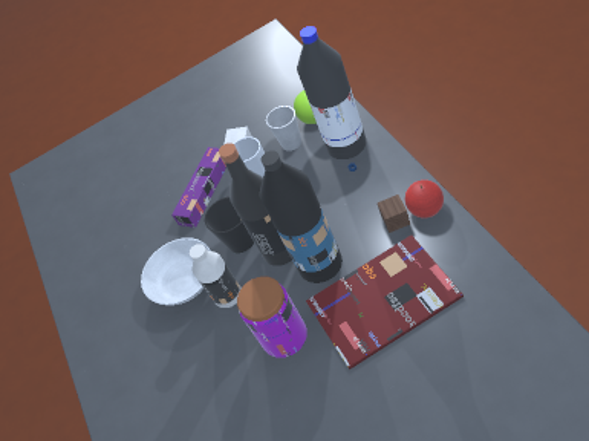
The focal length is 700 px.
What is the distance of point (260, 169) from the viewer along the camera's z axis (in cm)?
145.0

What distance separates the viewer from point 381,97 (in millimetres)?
2767

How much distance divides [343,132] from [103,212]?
58.9 centimetres

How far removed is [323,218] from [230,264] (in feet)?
0.891

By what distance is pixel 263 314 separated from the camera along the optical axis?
3.732 ft

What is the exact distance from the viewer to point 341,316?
4.113 feet

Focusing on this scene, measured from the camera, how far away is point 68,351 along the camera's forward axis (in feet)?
4.577

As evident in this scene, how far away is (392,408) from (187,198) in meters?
0.631

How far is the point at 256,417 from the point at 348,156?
57.3 cm

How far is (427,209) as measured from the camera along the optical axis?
1.292 metres

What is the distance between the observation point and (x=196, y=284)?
4.583ft

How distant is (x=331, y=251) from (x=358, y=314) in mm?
122

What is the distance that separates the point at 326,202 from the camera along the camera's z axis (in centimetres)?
142.9

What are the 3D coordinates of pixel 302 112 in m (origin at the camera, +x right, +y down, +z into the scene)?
(0.017, -0.237, 1.529)

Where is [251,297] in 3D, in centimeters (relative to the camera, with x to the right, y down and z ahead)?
(-7.1, 12.7, 116.4)

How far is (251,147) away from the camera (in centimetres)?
148.2

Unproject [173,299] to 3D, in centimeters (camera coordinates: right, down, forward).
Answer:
(-23.8, 15.5, 138.6)
